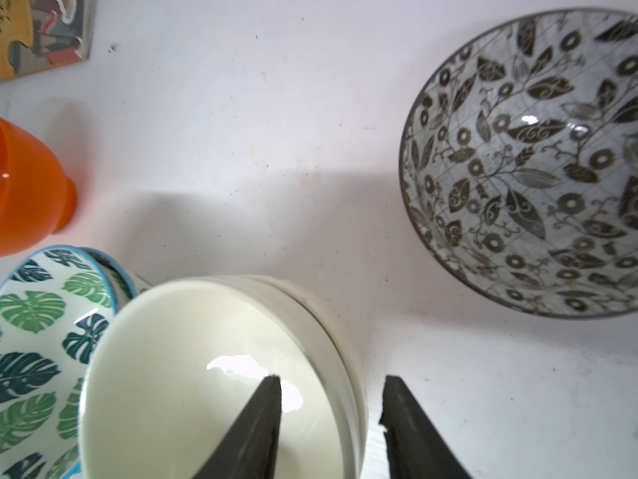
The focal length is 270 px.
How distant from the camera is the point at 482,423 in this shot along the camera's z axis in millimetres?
144

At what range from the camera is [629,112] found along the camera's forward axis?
0.377 feet

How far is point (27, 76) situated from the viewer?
0.997 ft

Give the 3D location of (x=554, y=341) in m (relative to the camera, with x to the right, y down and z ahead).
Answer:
(0.127, 0.051, 0.140)

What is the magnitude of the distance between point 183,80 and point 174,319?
21.0 cm

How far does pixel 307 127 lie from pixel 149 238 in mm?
156

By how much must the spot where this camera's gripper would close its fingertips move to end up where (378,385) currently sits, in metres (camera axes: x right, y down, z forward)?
(0.033, 0.032, 0.067)

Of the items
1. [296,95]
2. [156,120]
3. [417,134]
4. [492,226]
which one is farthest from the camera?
[156,120]

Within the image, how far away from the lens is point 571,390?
0.135m

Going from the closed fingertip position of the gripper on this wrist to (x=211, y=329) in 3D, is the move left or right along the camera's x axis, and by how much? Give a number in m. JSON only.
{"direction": "left", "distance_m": 0.052}

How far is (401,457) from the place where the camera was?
67mm

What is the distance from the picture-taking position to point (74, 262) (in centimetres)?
17.2

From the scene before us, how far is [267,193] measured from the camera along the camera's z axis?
0.200 meters

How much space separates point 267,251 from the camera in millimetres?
195

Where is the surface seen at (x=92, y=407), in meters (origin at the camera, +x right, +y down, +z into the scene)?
(-0.090, 0.062, 0.110)

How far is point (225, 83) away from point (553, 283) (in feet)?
0.826

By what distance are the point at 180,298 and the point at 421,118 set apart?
127 millimetres

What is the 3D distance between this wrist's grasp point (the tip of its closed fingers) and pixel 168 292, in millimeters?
68

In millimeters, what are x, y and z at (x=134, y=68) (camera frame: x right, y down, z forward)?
(-172, -149, 256)

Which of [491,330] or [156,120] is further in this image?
[156,120]

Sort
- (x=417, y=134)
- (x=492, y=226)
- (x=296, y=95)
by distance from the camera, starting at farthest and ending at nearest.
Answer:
(x=296, y=95) → (x=492, y=226) → (x=417, y=134)

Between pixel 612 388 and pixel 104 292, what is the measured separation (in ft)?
1.024

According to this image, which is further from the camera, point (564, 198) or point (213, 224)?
point (213, 224)

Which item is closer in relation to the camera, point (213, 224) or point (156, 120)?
point (213, 224)

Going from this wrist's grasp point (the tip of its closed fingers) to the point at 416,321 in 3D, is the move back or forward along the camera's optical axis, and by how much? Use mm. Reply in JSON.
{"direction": "forward", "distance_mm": 66}

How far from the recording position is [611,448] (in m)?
0.128

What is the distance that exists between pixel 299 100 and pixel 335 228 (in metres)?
0.095
